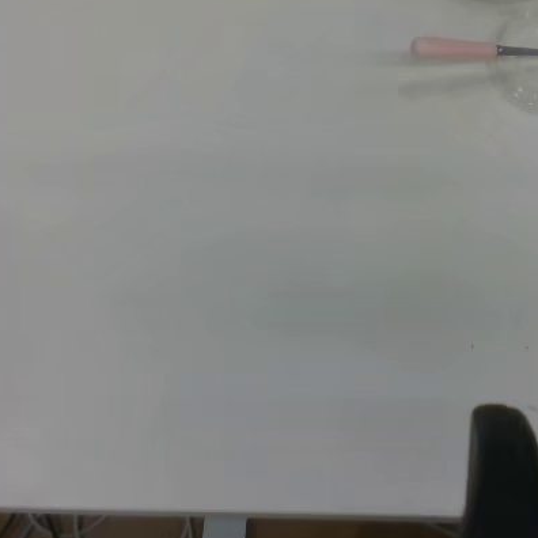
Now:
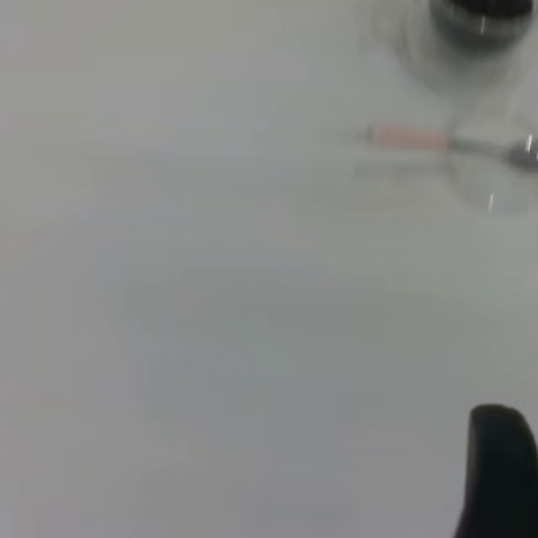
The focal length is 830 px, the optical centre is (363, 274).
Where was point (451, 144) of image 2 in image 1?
[501, 53]
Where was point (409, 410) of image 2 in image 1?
[481, 325]
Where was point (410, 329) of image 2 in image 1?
[475, 244]
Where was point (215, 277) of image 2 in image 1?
[271, 212]
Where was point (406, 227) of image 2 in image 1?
[461, 142]
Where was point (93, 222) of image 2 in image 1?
[146, 169]
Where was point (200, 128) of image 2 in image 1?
[241, 66]
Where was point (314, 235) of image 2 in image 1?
[367, 160]
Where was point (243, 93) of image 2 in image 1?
[281, 25]
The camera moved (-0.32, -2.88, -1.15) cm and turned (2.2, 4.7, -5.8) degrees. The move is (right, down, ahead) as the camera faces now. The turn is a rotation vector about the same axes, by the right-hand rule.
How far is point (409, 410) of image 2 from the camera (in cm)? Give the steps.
Match in image 1: (481, 325)
Lens distortion: small
Corrected for the turn = (481, 325) rotated by (-2.2, -4.7, 5.8) degrees = (405, 365)
Disparity in y = 365 - 410 = -45 px
Pixels from centre = 365 - 274 = 91 px
Depth = (focal length × move down - pixels from centre × move ahead) / disparity = (830 × (-2.88) - 91 × (-1.15)) / (-45) = (-2390.4 - (-104.65)) / (-45) = -2285.75 / (-45) = 50.8 cm
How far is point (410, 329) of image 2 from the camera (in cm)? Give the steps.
Match in image 1: (475, 244)
Lens distortion: small
Corrected for the turn = (475, 244) rotated by (-2.2, -4.7, 5.8) degrees = (407, 284)
Disparity in y = 284 - 329 = -45 px
Pixels from centre = 284 - 274 = 10 px
Depth = (focal length × move down - pixels from centre × move ahead) / disparity = (830 × (-2.88) - 10 × (-1.15)) / (-45) = (-2390.4 - (-11.5)) / (-45) = -2378.9 / (-45) = 52.9 cm
